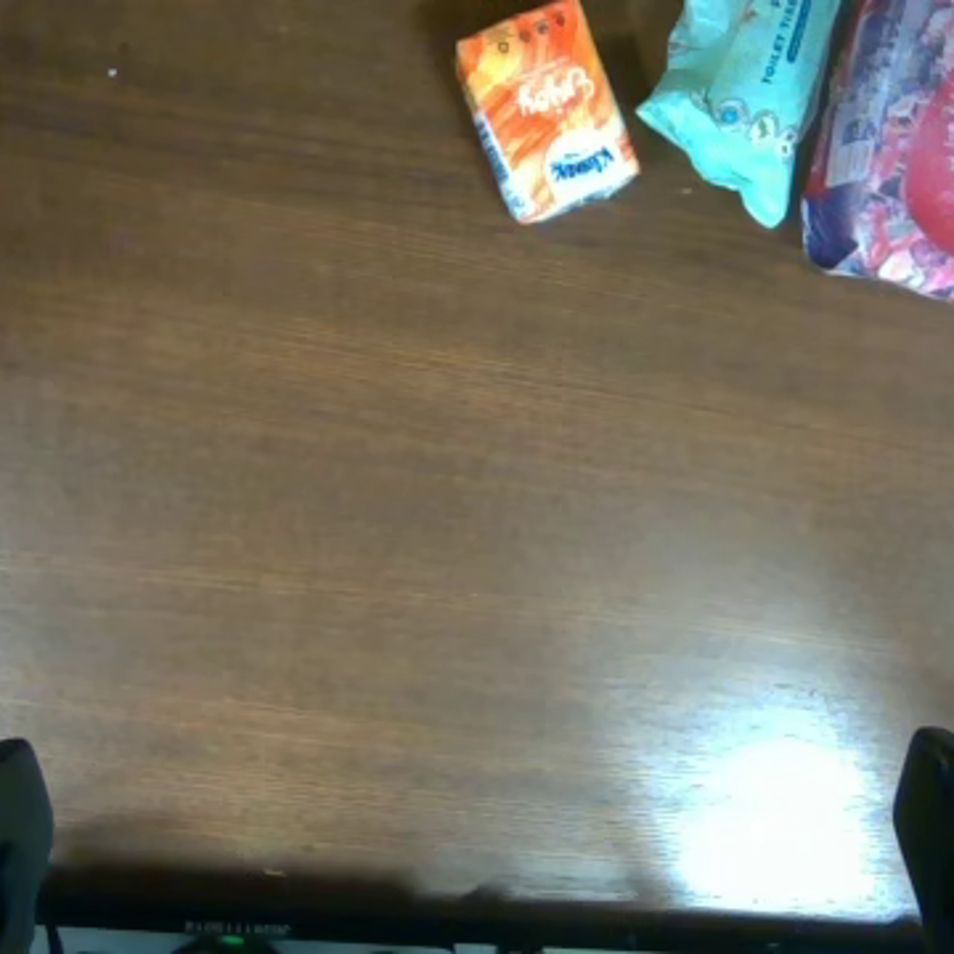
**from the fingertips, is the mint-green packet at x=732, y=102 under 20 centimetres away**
no

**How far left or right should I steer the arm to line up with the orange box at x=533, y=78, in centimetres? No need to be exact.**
2 centimetres right

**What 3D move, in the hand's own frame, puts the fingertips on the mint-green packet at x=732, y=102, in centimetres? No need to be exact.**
10 centimetres right; 6 centimetres up; 30 centimetres forward

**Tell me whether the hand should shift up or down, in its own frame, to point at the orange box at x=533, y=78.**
up

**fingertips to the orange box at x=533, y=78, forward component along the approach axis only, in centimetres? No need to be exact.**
31 centimetres

